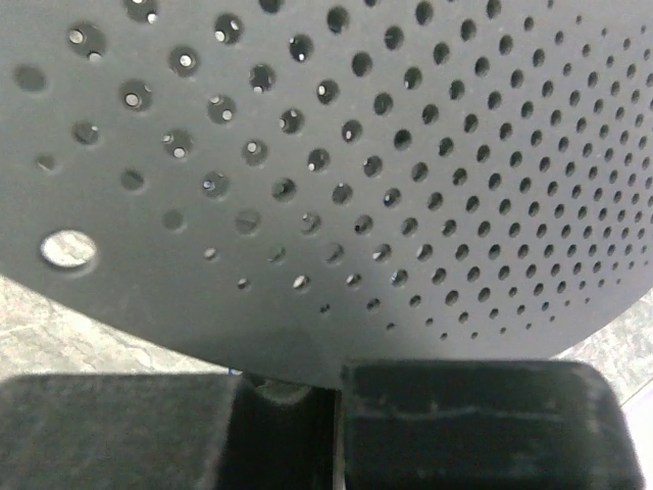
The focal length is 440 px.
Input: What is the distance between the camera and the surface at (x=335, y=300) in centimetres?
Output: The depth is 8.8 centimeters.
Input: How far away does the surface at (x=473, y=448) sit from the point where this was shot in centimetres?
Output: 2.9 centimeters or so.
Input: From where the camera stands, is the surface at (x=590, y=400) or the surface at (x=352, y=305) closer?
Output: The surface at (x=590, y=400), by the look of it.
